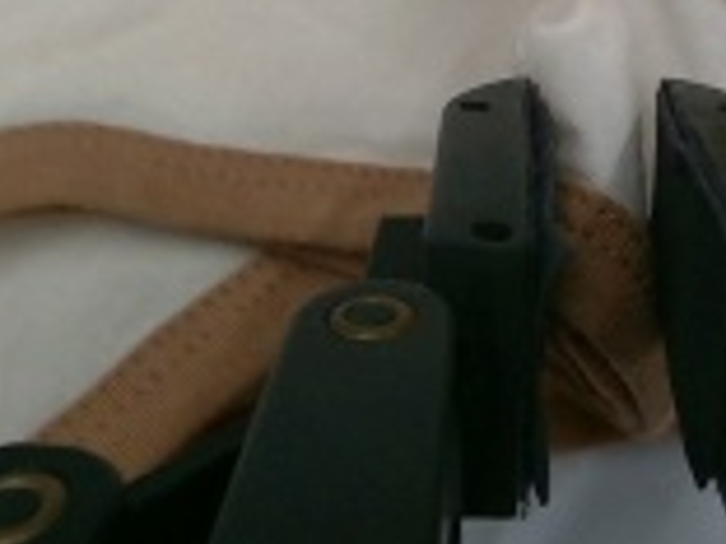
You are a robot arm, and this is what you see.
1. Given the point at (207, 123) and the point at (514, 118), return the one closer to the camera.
the point at (514, 118)
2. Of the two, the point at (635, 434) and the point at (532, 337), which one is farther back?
the point at (635, 434)
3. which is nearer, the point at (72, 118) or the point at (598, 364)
the point at (598, 364)
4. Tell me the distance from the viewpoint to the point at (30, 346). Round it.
0.12 m
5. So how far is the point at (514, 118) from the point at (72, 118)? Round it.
0.06 m
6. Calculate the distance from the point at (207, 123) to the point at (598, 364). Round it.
0.06 m
